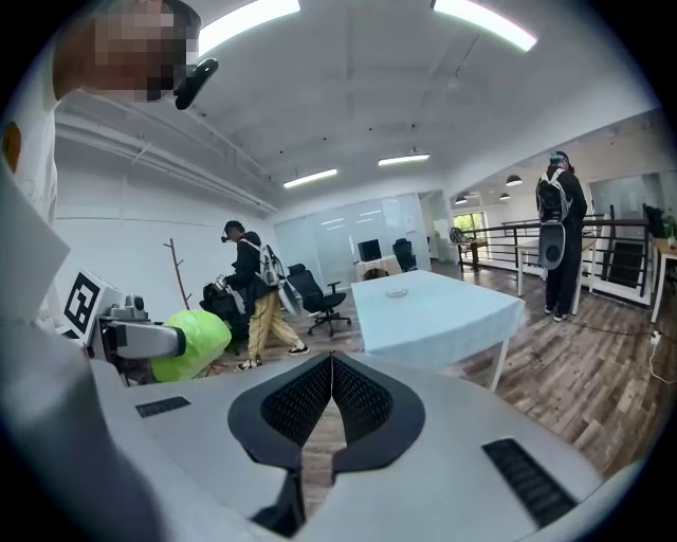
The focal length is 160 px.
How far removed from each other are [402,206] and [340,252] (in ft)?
7.373

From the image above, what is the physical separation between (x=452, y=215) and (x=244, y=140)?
5.710 m

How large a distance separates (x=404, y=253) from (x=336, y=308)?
7.868 ft

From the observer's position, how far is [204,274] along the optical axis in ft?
7.446

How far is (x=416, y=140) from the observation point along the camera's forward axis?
10.645 ft

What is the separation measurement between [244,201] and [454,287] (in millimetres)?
4018

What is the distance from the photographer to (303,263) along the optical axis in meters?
4.625

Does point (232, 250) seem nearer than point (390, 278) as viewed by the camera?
No

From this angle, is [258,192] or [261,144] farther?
[258,192]

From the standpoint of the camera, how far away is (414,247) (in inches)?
170.93

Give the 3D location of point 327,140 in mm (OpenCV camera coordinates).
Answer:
(-204, -2974, 3065)

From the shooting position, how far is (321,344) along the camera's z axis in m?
2.005

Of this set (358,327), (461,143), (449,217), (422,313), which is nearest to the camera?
(422,313)

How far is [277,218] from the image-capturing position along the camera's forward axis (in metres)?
4.520

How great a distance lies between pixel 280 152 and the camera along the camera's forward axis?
3.139 meters

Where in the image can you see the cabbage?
[190, 344]

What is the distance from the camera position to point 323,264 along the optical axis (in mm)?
4592

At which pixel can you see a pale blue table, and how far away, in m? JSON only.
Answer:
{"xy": [445, 312], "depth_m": 0.666}

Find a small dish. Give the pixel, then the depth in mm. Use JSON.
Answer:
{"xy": [398, 294], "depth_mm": 1046}

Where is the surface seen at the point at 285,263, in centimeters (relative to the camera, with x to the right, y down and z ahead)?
(-153.4, -22.5, 466.2)
